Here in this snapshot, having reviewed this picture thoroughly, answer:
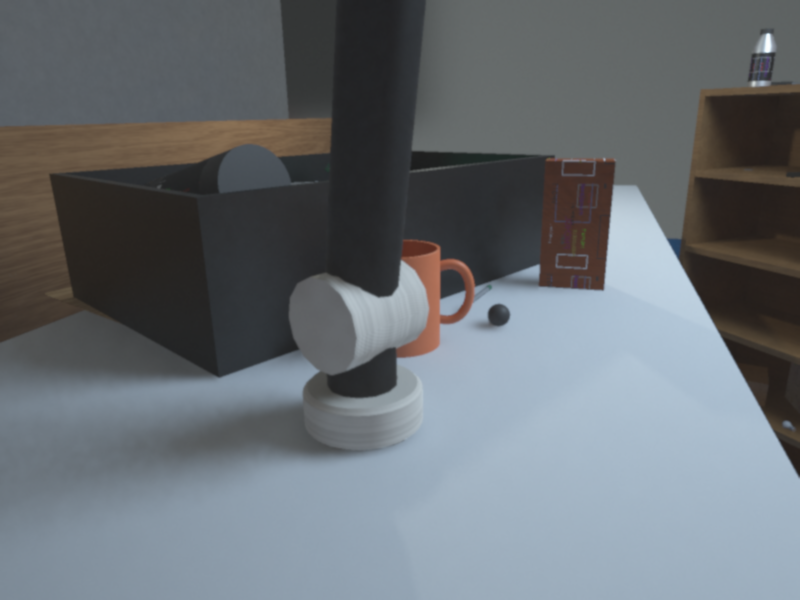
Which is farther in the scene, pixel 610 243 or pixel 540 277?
pixel 610 243

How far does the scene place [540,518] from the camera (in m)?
0.354

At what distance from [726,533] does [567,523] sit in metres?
0.090

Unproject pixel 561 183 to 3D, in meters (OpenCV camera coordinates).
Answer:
(0.215, -0.155, 0.774)

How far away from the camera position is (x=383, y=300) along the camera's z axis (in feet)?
1.351

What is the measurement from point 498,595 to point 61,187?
721 millimetres

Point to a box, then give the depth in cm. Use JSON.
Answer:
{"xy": [576, 222], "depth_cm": 78.3}

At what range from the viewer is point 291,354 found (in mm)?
606

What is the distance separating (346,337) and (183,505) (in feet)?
0.489

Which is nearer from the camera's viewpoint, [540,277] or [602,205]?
[602,205]

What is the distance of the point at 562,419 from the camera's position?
0.467 metres

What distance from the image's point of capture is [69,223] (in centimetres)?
75.5

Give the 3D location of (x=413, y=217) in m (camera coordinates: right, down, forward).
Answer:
(0.016, -0.100, 0.703)

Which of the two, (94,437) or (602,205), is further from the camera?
(602,205)

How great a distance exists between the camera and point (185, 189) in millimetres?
627

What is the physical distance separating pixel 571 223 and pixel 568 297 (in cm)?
10.1

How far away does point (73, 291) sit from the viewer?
31.95 inches

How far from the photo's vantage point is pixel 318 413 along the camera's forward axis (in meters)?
0.427
